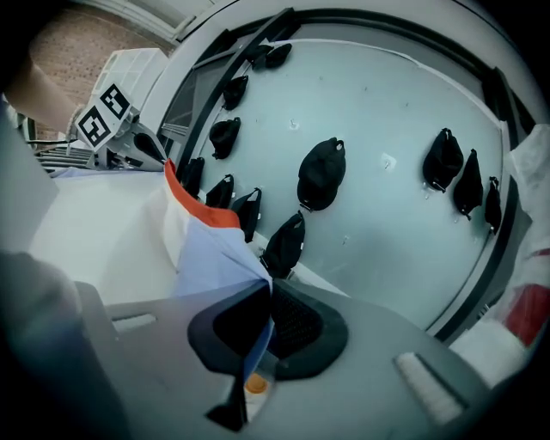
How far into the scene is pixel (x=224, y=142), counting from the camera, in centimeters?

approx. 59 cm

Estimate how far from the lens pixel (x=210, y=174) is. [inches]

approx. 28 in

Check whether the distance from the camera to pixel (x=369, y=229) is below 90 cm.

yes

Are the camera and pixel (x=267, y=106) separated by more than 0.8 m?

no

